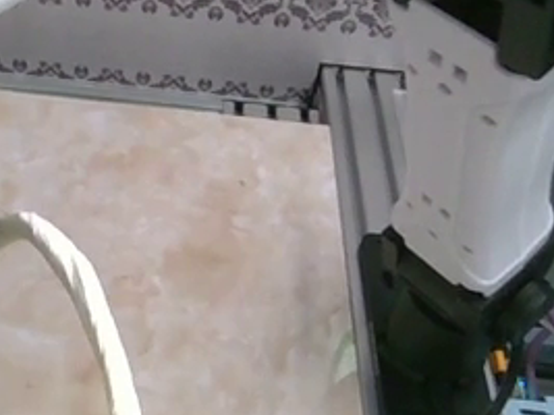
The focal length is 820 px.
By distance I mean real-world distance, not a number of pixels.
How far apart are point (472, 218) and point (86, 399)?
10.04 inches

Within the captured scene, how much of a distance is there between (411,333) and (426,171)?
0.520ft

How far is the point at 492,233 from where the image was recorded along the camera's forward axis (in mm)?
389

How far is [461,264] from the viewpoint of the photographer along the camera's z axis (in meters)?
0.42

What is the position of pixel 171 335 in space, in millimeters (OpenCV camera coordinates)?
(-70, 84, 535)

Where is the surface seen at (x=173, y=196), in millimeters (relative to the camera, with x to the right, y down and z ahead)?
(-81, -9, 626)

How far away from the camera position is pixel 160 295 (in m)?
0.56

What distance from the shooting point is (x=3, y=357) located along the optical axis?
49.7cm

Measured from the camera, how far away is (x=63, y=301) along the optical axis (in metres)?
0.54

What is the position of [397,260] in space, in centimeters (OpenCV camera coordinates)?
(6.5, 3.0, 47.4)

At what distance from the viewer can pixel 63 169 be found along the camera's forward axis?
0.62 m

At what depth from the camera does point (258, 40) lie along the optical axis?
2.466 feet

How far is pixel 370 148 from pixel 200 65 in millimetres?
181

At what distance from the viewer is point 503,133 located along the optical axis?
320mm

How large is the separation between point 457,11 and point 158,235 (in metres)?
0.36

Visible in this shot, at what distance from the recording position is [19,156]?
625 millimetres

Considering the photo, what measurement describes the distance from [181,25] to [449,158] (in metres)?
0.44

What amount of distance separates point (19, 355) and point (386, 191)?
318 millimetres
